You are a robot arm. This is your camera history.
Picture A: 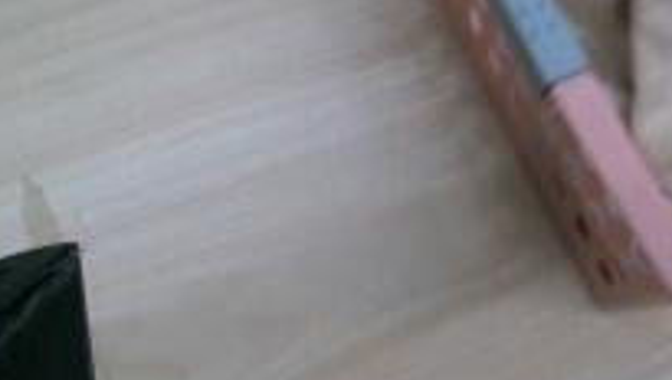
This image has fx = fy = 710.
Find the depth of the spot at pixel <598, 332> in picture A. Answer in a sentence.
The scene depth at the spot at pixel <598, 332> in picture A is 23.0 centimeters.
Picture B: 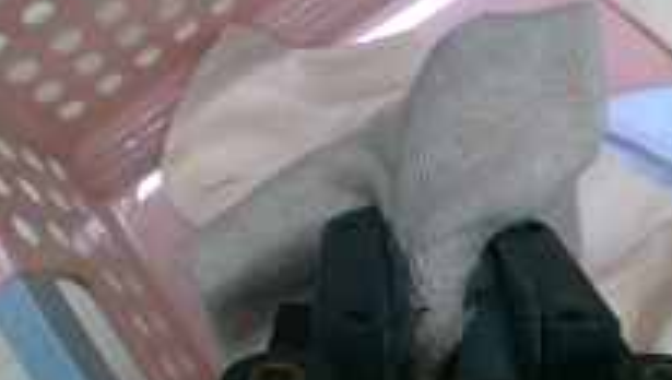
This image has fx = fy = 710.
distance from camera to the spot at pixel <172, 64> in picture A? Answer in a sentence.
The spot at pixel <172, 64> in picture A is at a depth of 25.9 centimeters.
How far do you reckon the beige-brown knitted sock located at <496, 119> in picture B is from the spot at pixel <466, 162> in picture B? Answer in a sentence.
The straight-line distance between the beige-brown knitted sock located at <496, 119> in picture B and the spot at pixel <466, 162> in picture B is 0.8 centimeters.
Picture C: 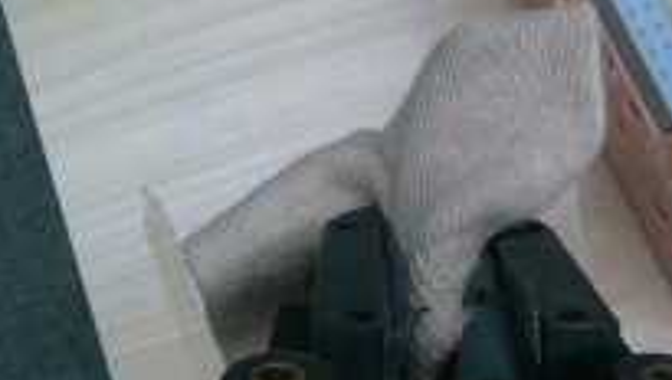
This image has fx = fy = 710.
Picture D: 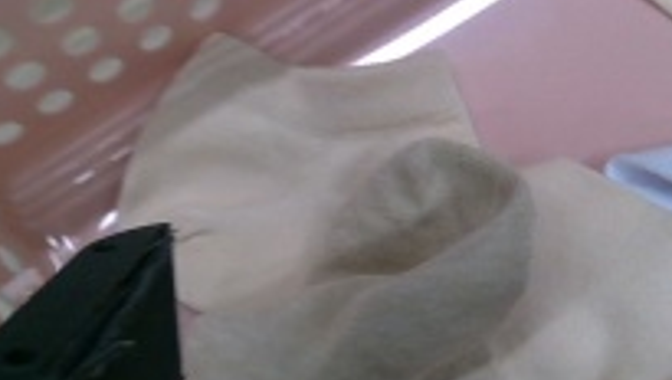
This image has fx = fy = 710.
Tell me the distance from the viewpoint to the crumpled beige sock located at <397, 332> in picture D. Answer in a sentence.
Along the camera's viewing axis, the crumpled beige sock located at <397, 332> in picture D is 14.2 centimeters out.
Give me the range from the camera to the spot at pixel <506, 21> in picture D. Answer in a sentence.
The spot at pixel <506, 21> in picture D appears at a camera distance of 20.8 centimeters.
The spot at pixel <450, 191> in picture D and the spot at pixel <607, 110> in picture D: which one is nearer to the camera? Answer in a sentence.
In the depth comparison of the spot at pixel <450, 191> in picture D and the spot at pixel <607, 110> in picture D, the closer one is the spot at pixel <450, 191> in picture D.
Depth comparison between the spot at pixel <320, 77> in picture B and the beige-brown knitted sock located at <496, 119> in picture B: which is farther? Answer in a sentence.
Seen from the camera, of the spot at pixel <320, 77> in picture B and the beige-brown knitted sock located at <496, 119> in picture B the further one is the spot at pixel <320, 77> in picture B.
